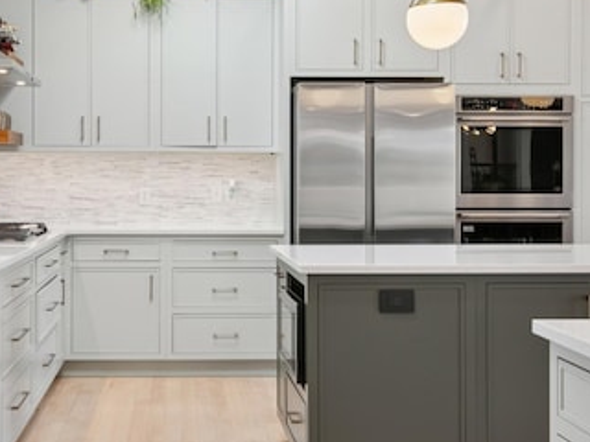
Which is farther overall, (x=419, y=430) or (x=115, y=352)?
(x=115, y=352)

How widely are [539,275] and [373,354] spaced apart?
68 cm

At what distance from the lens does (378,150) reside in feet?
17.0

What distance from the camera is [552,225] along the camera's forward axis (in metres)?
5.50

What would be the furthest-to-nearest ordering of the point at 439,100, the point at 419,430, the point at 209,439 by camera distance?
the point at 439,100 → the point at 209,439 → the point at 419,430

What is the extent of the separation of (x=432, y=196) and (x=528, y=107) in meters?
0.85

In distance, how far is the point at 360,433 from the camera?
127 inches

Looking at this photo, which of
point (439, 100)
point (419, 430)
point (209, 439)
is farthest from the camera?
point (439, 100)

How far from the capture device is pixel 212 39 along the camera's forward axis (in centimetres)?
553

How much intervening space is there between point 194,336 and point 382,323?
2.40m

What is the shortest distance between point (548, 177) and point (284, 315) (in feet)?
8.10

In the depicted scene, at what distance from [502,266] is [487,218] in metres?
2.17

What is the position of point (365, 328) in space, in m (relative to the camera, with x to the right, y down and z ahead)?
(0.26, 0.39, 3.22)

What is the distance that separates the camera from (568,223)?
551 cm

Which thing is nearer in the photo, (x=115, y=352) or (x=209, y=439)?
(x=209, y=439)

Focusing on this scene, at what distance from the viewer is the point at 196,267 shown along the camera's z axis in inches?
212

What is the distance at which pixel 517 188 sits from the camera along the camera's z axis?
5.44 metres

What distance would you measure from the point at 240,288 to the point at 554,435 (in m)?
3.66

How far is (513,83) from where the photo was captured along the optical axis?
5.47 meters

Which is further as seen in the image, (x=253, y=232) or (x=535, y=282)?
(x=253, y=232)

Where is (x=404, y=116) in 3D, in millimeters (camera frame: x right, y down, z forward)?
(645, -620, 5209)

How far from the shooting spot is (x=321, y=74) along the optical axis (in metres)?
5.30

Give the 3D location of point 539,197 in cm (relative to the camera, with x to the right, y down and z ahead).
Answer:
(149, -14, 546)
